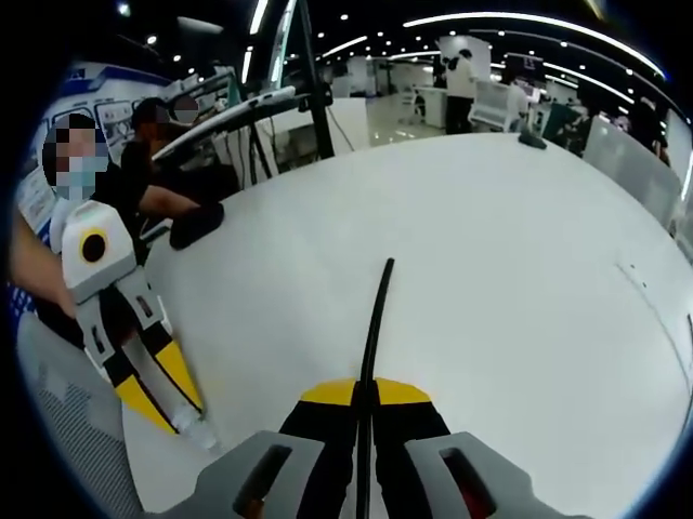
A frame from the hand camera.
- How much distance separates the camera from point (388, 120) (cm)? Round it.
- 358 cm
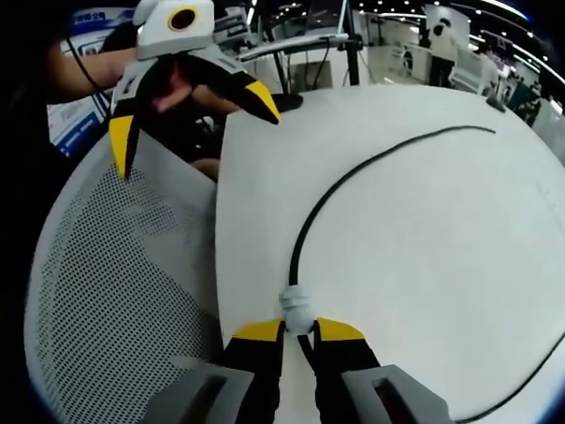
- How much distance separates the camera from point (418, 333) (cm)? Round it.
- 10 cm
